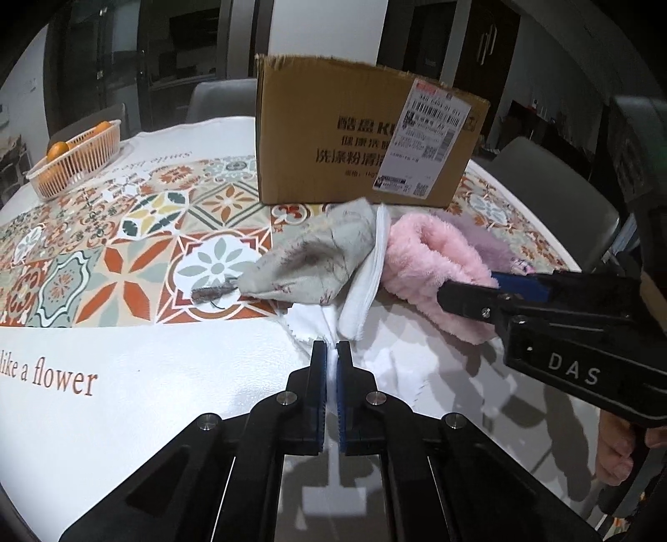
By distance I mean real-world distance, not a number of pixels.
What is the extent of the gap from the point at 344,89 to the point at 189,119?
0.572 meters

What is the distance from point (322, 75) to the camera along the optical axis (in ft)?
0.496

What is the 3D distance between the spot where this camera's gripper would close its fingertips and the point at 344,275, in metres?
0.040

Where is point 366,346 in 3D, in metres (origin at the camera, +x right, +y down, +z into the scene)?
(0.022, 0.039, 0.154)

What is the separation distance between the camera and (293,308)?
0.479 ft

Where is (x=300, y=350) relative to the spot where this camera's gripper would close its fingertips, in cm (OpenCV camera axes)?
(-1.7, 0.5, 1.8)

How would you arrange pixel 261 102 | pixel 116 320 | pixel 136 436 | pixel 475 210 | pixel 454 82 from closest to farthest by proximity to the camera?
pixel 136 436 < pixel 116 320 < pixel 261 102 < pixel 475 210 < pixel 454 82

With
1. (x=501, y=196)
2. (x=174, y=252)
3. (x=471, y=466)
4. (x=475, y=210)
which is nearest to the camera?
(x=471, y=466)

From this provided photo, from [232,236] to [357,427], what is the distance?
7.39 inches

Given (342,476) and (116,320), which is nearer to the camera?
(342,476)

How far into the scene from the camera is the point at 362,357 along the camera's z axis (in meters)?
0.149

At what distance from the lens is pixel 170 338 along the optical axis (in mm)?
139

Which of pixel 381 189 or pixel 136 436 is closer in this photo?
pixel 136 436

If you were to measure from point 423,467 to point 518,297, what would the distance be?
0.079 m

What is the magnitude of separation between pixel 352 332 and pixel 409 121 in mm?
196

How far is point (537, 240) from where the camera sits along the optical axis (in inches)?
11.76

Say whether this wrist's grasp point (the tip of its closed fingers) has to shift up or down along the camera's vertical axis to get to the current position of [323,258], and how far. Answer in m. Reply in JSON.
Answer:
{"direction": "up", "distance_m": 0.048}

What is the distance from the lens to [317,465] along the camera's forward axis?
0.349ft

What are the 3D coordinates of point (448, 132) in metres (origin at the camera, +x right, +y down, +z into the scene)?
(0.120, -0.153, 0.207)

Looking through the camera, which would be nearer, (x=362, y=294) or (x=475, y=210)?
(x=362, y=294)

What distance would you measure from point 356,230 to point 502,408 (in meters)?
0.155

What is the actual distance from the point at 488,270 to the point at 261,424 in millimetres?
146

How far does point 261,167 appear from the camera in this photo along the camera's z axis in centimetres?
20.9

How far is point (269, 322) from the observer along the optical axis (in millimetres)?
159

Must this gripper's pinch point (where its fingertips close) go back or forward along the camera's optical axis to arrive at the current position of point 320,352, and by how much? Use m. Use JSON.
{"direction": "back", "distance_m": 0.019}

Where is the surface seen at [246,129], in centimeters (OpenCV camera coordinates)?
(-16.9, -31.2, 43.2)

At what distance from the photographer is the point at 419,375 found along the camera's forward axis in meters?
0.146
